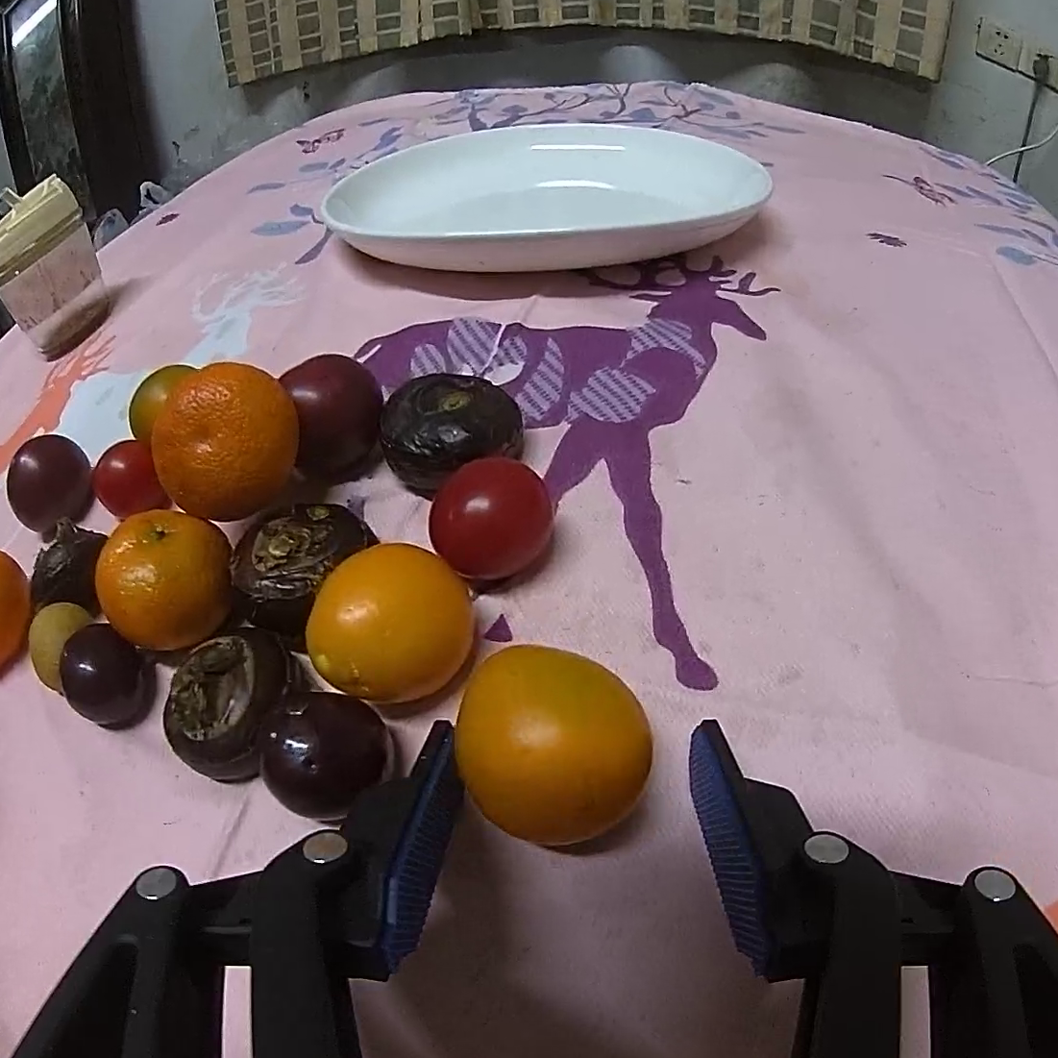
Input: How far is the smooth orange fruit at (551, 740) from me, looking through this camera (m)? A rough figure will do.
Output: From the lens, the smooth orange fruit at (551, 740) is about 0.10 m away.
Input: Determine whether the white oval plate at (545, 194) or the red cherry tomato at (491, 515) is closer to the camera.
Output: Comparing the white oval plate at (545, 194) with the red cherry tomato at (491, 515), the nearer to the camera is the red cherry tomato.
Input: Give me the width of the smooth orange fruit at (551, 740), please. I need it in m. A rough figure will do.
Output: The smooth orange fruit at (551, 740) is approximately 0.04 m in width.
